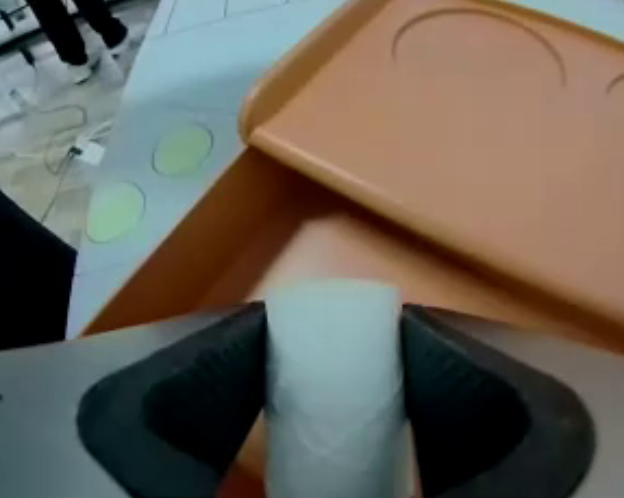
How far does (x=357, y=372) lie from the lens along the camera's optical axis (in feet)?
0.35

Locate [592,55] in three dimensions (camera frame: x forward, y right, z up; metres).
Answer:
(0.114, 0.146, 0.089)

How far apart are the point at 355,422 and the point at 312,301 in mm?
40

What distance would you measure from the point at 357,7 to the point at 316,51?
0.129 feet

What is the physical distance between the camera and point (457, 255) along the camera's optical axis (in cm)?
10.5

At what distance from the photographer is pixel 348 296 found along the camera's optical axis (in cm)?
11.2

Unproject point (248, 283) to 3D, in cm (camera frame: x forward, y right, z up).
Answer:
(17.0, -3.1, -1.8)

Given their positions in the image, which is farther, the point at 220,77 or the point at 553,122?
the point at 220,77

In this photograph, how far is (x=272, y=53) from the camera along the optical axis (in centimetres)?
24.6

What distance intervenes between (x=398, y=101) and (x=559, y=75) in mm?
83

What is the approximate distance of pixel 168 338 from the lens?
3.59 inches

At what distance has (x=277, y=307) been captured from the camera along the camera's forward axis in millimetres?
114

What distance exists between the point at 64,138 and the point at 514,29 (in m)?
1.61

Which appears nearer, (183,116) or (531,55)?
(531,55)

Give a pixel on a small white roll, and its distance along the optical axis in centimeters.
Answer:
[333,451], 10.0 centimeters

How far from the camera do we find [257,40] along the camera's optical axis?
25.7 cm

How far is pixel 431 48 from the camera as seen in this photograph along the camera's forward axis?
0.13 meters

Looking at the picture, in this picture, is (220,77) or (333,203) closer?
(333,203)
